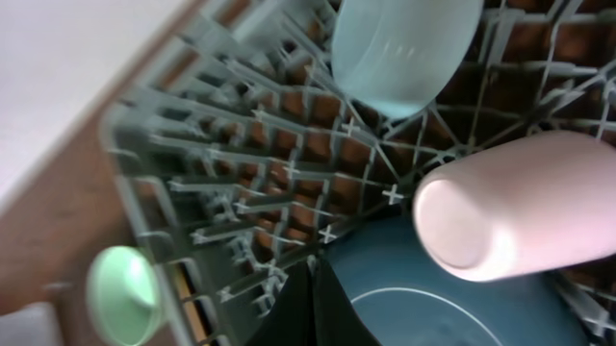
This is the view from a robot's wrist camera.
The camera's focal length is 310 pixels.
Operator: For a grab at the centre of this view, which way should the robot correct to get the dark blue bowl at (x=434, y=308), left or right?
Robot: right
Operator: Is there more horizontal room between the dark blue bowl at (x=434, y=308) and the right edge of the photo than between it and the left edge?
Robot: no
